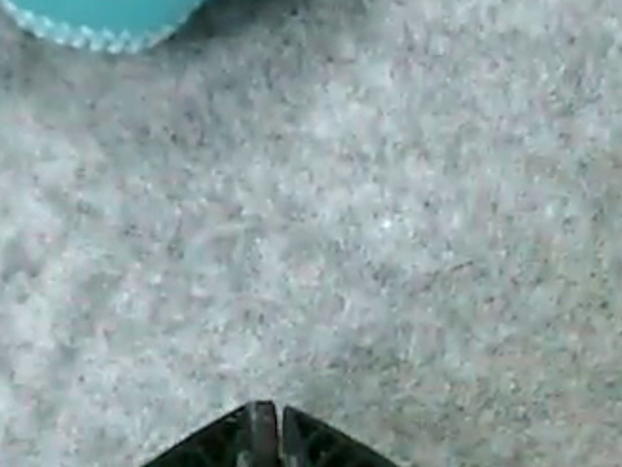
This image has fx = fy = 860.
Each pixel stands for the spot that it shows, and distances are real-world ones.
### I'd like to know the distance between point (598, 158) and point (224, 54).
approximately 2.4 inches

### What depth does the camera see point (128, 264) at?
approximately 5.3 inches

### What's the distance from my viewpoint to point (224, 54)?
approximately 5.3 inches

